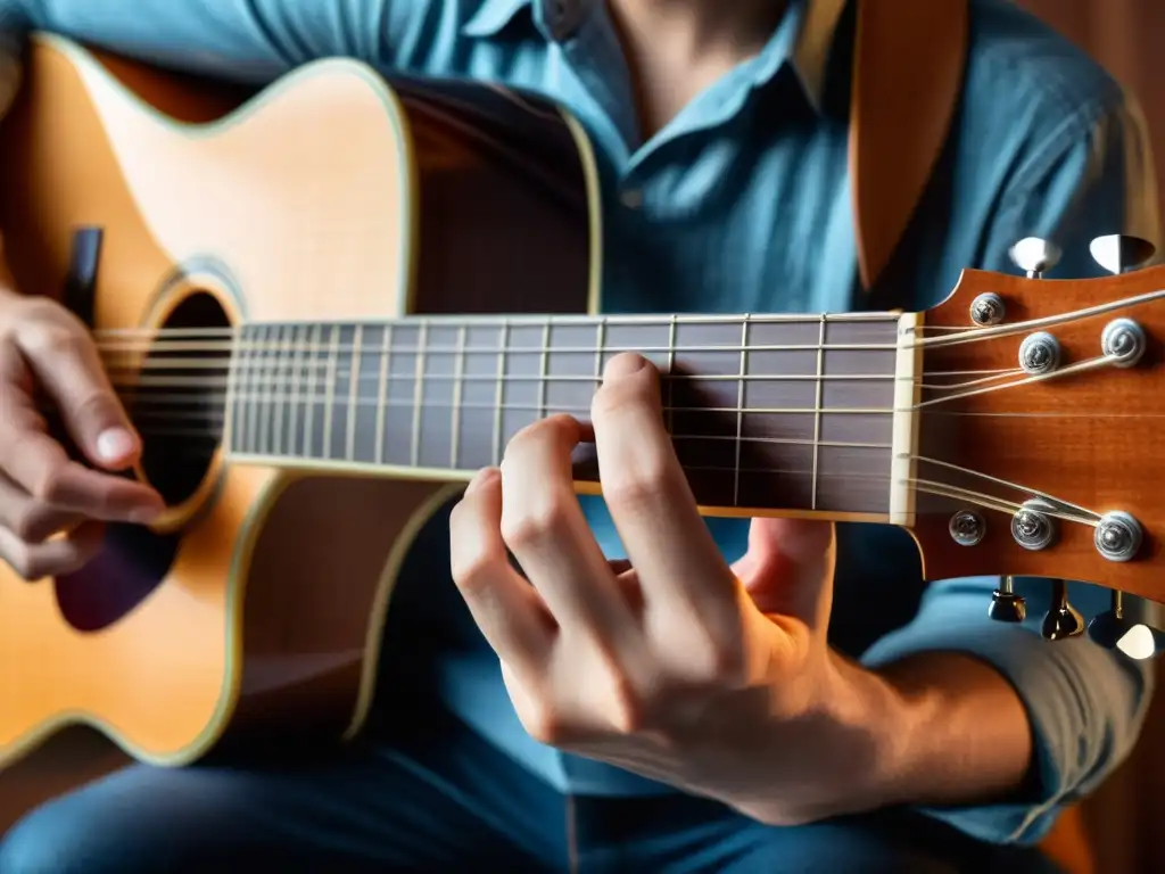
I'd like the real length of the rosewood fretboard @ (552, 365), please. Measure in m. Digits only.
0.430
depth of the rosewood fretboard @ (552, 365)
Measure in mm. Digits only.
894
